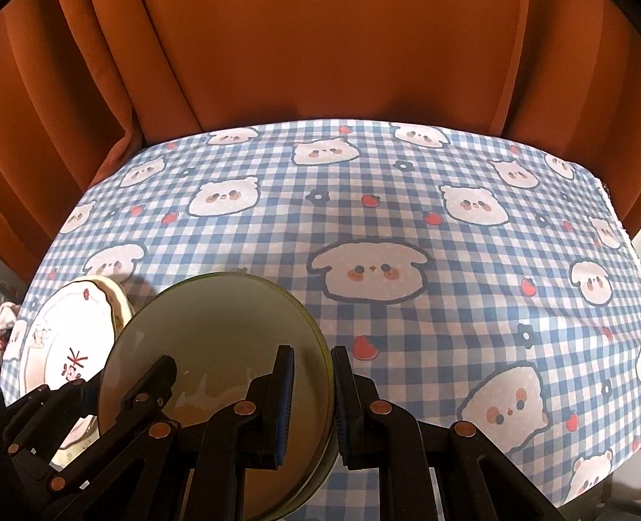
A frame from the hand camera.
Prompt: From the camera, how far is the surface at (x=271, y=67)? A rough figure will do. Answer in a sentence.
Response: Relative to the camera, the surface at (x=271, y=67) sits at a depth of 377 mm.

Prompt: quick q: the surface at (x=470, y=384) under 410 mm from the cam? Answer yes or no.
Response: Yes

Prompt: How far does the camera sit from the surface at (x=471, y=435)? A rough figure will do. Answer in a sentence.
Response: The distance between the camera and the surface at (x=471, y=435) comes out to 58 mm.

Prompt: Distance of the surface at (x=275, y=447) from the lens? A rough figure will do. Answer in a sentence.
Response: The surface at (x=275, y=447) lies at roughly 60 mm from the camera.

Prompt: How far from the camera would you say the surface at (x=81, y=195) is? A rough figure will do. Answer in a sentence.
Response: Looking through the camera, the surface at (x=81, y=195) is about 479 mm away.

